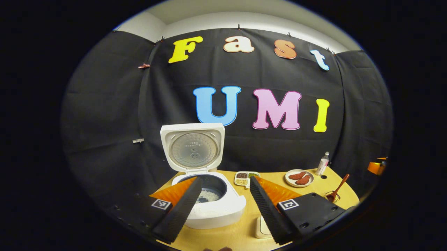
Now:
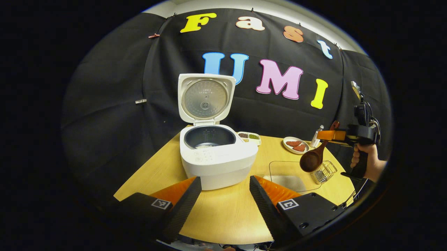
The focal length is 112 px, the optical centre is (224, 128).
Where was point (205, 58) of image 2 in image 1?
[195, 95]
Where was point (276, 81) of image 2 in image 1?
[274, 113]
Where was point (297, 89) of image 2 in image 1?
[297, 117]
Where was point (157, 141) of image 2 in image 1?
[158, 178]
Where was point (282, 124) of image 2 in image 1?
[284, 157]
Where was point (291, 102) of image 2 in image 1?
[291, 133]
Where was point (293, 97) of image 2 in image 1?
[293, 127]
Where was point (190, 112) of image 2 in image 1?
[180, 163]
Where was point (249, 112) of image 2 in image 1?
[247, 151]
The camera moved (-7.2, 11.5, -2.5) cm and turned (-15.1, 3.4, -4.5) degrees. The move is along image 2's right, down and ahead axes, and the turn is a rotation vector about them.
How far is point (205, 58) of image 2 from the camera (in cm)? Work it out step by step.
Match in image 1: (195, 95)
Lens distortion: too large to triangulate
Depth ~ 65.3 cm
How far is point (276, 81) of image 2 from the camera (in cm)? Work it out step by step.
Match in image 1: (274, 113)
Lens distortion: too large to triangulate
Depth ~ 67.0 cm
